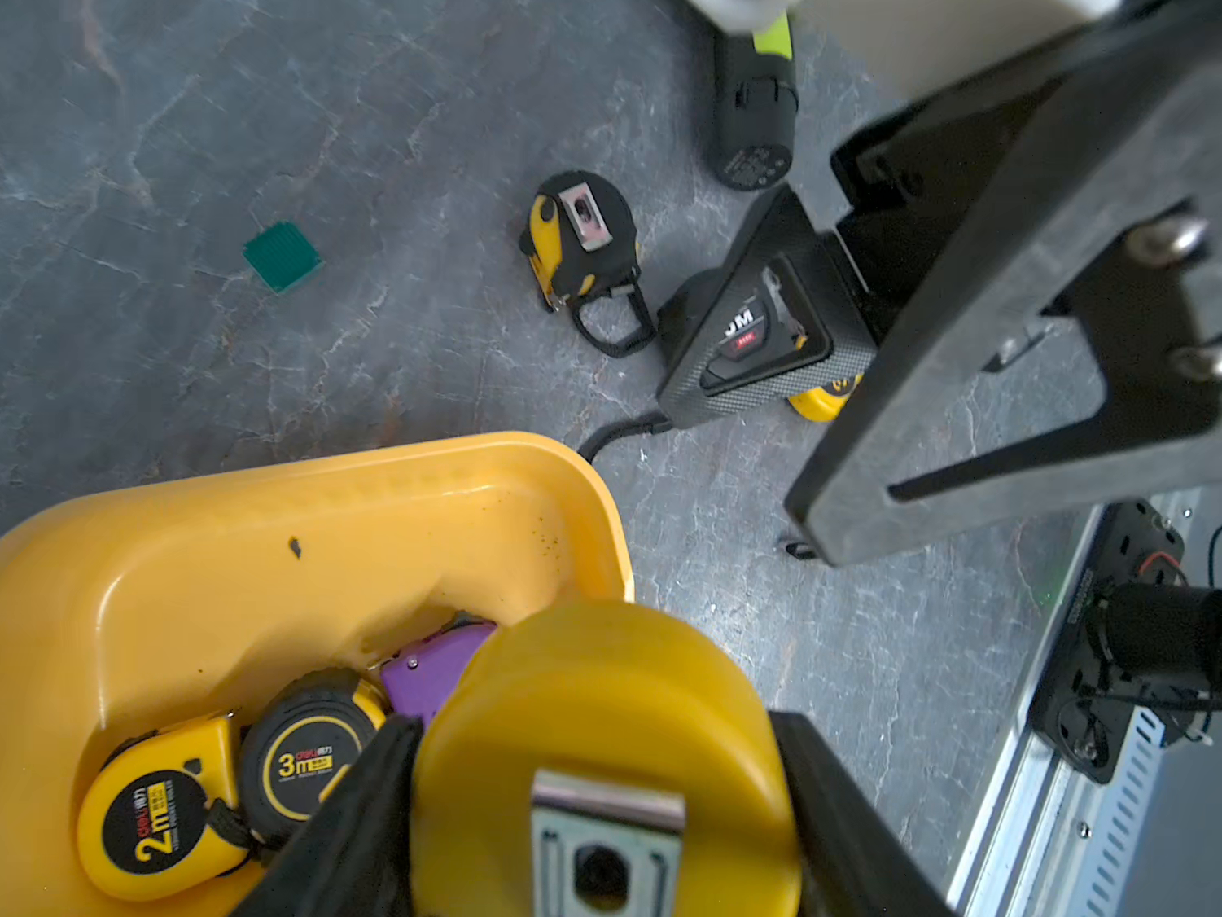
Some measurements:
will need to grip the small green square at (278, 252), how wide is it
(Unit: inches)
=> Around 1.2 inches, I'd say.
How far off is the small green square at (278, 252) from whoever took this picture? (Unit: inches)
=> About 11.3 inches.
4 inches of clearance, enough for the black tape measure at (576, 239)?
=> Yes
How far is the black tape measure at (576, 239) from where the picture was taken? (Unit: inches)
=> The camera is 11.8 inches from the black tape measure at (576, 239).
